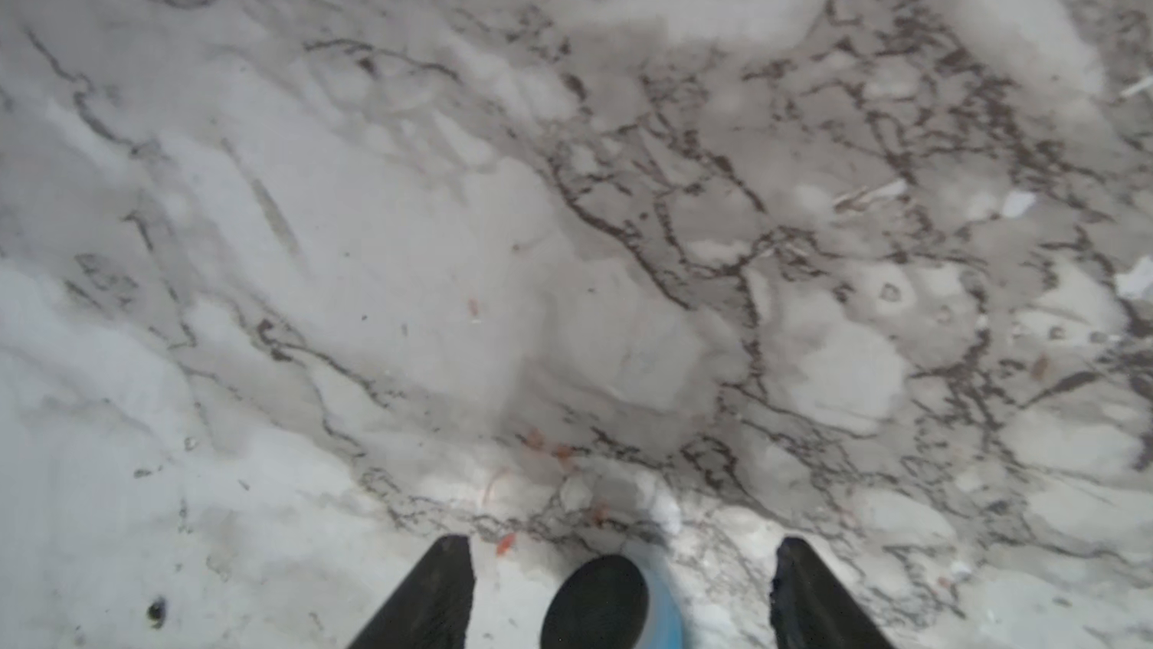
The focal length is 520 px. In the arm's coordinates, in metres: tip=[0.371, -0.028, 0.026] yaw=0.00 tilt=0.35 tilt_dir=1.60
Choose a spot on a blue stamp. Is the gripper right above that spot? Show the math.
Blue stamp: pixel (615, 640)
Where the gripper would land: (615, 506)
Error right in the picture: about 0.000 m
Error up in the picture: about -0.015 m
Picture right, in the arm's axes = (cos(yaw), sin(yaw)) = (cos(0.00), sin(0.00)) = (1.000, 0.000)
Picture up, in the arm's axes = (-sin(yaw), cos(yaw)) = (0.000, 1.000)
Move = error right * picture right + error up * picture up = 0.000 * (1.000, 0.000) + (-0.015) * (0.000, 1.000) = (0.000, -0.015) m
Target = tip + move = (0.371, -0.028) + (0.000, -0.015) = (0.371, -0.043) m
Distance to move = sqrt(0.000^2 + (-0.015)^2) = 0.015 m
Lined up (within 0.02 m)? 0.015 < 0.02, so yes
